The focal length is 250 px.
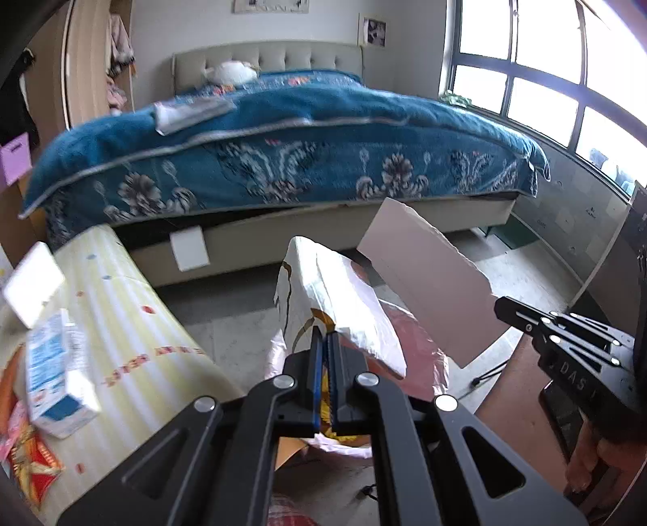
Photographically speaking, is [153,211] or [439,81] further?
[439,81]

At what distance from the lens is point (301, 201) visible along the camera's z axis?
538 millimetres

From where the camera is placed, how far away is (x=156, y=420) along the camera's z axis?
0.404 ft

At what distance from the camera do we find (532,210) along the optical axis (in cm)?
120.2

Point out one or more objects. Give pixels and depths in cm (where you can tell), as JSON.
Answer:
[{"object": "white crumpled paper bag", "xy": [339, 299], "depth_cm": 13.8}, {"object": "blue quilt", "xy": [282, 141], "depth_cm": 42.7}, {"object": "blue-white carton", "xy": [52, 372]}, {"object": "pink-lined trash bin", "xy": [420, 344], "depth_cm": 36.6}, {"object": "yellow striped cloth", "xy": [133, 323], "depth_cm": 18.7}, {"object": "cardboard", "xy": [432, 283], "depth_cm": 20.1}]

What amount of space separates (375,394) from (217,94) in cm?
194.5

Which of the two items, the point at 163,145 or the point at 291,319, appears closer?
the point at 291,319

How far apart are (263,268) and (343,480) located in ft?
2.246

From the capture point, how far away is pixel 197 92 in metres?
1.342

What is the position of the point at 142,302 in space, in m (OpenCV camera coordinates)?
(-0.203, 0.033, 0.226)

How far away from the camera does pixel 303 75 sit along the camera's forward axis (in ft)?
5.081

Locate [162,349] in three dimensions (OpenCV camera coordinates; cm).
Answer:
(-14.1, 6.7, 17.9)

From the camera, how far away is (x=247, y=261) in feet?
2.063

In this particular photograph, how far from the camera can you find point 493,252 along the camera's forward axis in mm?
1011

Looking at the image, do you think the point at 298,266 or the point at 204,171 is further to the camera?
the point at 204,171

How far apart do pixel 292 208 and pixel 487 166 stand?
0.638m

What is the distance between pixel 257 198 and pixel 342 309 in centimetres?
42.9

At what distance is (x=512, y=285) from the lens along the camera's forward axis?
0.846 meters
